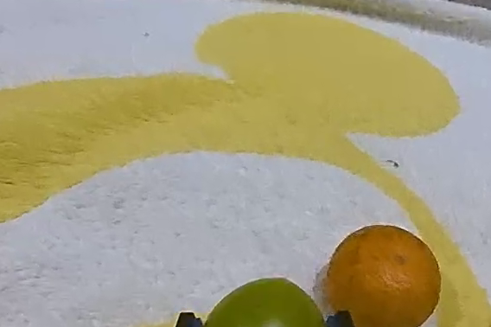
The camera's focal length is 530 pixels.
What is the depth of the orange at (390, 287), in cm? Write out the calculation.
True size ≈ 3.9 cm
Endpoints: (339, 243), (426, 319)
Size in pixels = √((426 - 339)² + (319 - 243)²) = 116 px
Distance from the camera = focal length · true size / size in pixels = 530 · 3.9 / 116 = 17.8 cm
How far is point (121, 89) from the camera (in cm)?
24.7
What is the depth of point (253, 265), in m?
0.19
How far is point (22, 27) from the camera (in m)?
0.28
